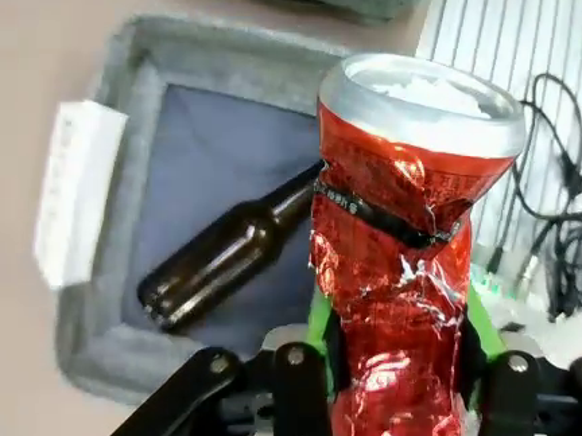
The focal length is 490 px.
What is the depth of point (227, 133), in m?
0.40
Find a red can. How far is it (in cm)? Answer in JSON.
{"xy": [403, 260], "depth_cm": 11.9}
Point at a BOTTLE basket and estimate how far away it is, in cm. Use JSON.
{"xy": [108, 84], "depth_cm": 30.3}
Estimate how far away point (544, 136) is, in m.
0.65
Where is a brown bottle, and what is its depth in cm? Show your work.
Pixel: (221, 260)
Edge pixels: (218, 217), (261, 271)
Apparent span = sqrt((261 - 218)^2 + (271 - 217)^2) = 69 px
Physical span ≈ 5.3 cm
Distance from the camera = focal length * physical span / apparent span = 490 * 5.3 / 69 = 37.6 cm
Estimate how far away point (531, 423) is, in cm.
8.5
